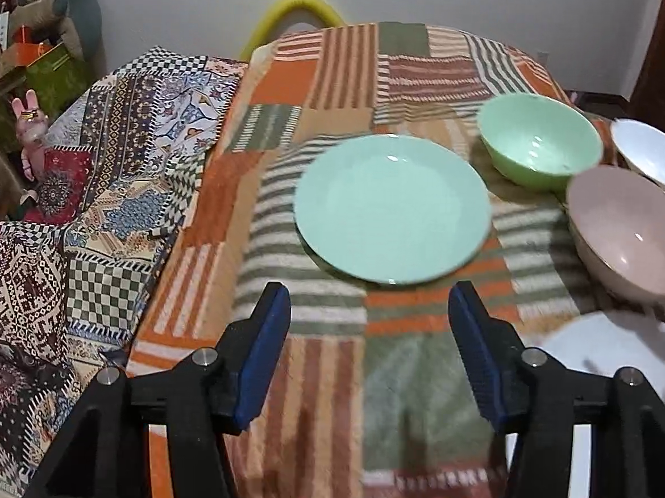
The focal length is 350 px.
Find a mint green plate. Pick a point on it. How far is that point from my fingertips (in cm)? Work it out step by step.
Where the fingertips would meet: at (371, 290), depth ≈ 13.1 cm
Mint green plate: at (392, 209), depth ≈ 33.7 cm
Ahead = object depth - fingertip depth = 33.7 - 13.1 = 20.6 cm
Right of the fingertips ≈ 2.0 cm
Down from the fingertips ≈ -2.5 cm
Total distance = √(ahead² + right² + down²) = √(20.6² + 2.0² + (-2.5)²) = 20.8 cm
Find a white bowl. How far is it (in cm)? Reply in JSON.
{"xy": [655, 154], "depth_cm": 36.8}
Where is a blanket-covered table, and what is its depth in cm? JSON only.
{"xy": [314, 401], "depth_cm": 21.0}
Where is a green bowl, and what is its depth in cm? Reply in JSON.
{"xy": [540, 141], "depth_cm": 39.1}
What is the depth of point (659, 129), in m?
1.62
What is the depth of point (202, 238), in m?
0.36
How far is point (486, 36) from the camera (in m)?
1.53
